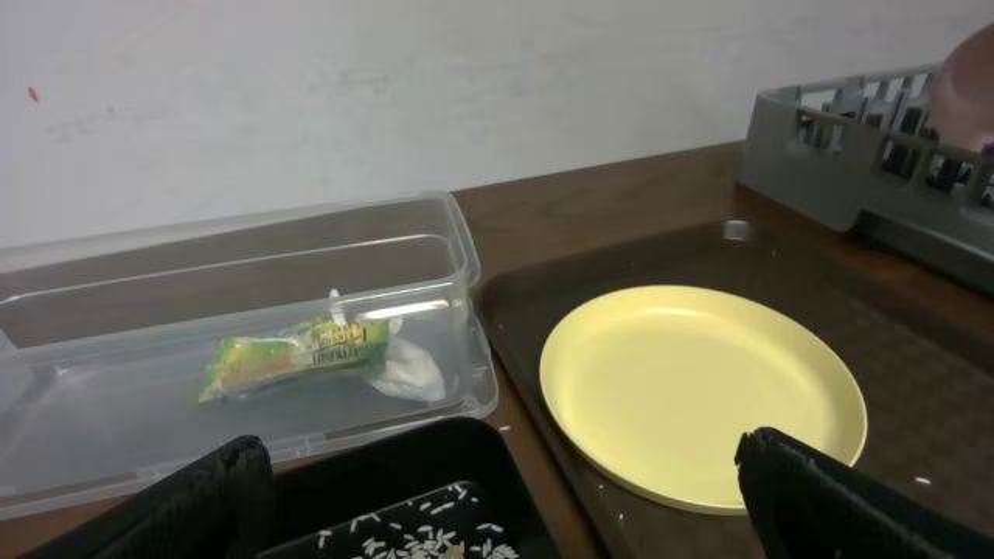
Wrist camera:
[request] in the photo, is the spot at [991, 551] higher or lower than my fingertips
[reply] Lower.
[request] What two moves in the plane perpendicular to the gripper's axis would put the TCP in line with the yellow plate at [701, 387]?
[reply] Right 12.8 cm, down 13.1 cm.
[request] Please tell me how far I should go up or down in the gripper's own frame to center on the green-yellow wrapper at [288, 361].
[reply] Down 12.0 cm.
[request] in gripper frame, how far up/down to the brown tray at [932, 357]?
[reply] Down 12.1 cm.
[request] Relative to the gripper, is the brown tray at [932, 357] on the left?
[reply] No.
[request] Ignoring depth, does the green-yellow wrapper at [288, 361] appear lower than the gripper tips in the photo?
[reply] No.
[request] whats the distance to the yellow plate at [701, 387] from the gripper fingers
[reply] 26.3 cm.
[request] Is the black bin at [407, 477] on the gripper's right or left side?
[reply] Left.
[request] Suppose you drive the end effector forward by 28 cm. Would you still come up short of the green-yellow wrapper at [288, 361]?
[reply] No.
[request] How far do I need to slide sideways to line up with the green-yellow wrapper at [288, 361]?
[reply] Left 13.9 cm.
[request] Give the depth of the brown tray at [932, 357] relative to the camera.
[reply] 33.4 cm.
